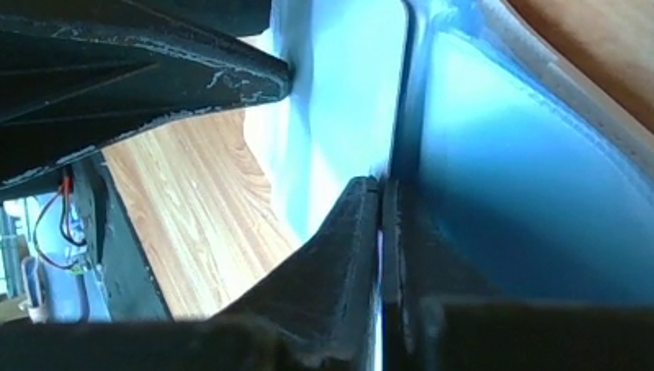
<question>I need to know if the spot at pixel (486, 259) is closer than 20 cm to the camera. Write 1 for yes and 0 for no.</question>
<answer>1</answer>
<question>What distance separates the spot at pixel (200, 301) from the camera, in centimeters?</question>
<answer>32.9</answer>
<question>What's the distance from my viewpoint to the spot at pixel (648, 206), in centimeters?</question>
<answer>9.5</answer>
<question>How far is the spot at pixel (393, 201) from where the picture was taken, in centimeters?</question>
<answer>12.5</answer>
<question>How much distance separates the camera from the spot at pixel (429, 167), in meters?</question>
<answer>0.134</answer>
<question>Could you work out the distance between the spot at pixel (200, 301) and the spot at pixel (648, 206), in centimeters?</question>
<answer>26.0</answer>
